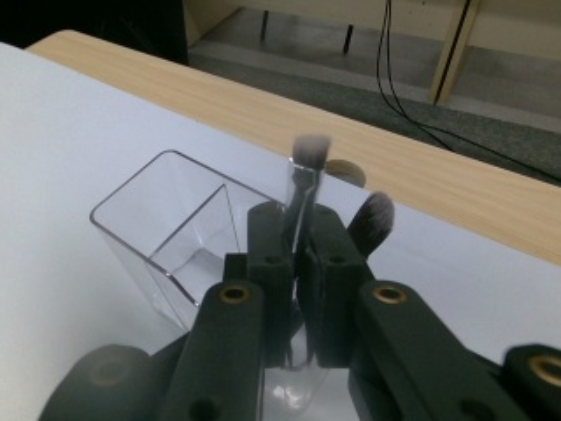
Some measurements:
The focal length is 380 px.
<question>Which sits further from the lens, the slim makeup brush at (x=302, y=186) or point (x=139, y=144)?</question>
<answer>Point (x=139, y=144)</answer>
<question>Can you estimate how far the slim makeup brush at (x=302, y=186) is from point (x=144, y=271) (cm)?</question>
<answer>Around 13.5 cm</answer>
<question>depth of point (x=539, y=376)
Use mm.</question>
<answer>Around 56 mm</answer>
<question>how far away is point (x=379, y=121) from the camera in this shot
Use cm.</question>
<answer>Around 142.1 cm</answer>
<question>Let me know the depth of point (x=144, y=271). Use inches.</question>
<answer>Around 7.5 in</answer>
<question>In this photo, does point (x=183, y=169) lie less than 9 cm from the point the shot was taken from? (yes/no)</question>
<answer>No</answer>
